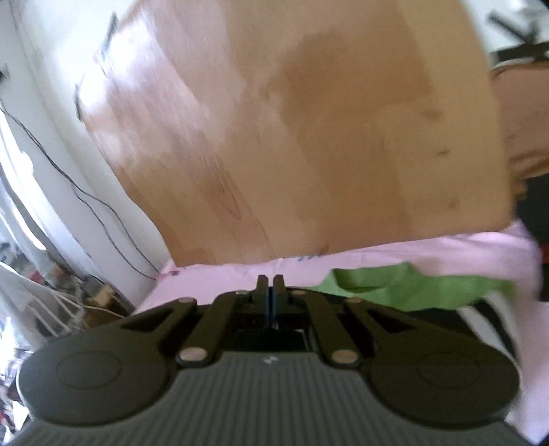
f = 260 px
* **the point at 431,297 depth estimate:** 25.7 cm.
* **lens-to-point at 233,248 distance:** 49.0 cm.
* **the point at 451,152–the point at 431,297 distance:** 17.5 cm.
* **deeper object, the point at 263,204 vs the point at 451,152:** The point at 263,204.
